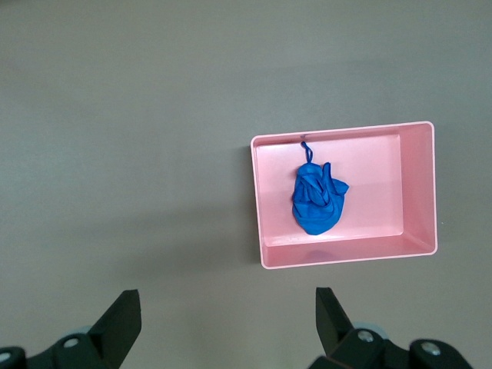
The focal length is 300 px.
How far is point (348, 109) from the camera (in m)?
0.60
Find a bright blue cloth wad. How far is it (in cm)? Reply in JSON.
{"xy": [318, 196], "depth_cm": 57.2}
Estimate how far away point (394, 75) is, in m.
0.59
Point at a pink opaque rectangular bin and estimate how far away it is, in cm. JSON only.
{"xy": [385, 161], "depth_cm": 61.3}
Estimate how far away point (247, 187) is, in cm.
62.2
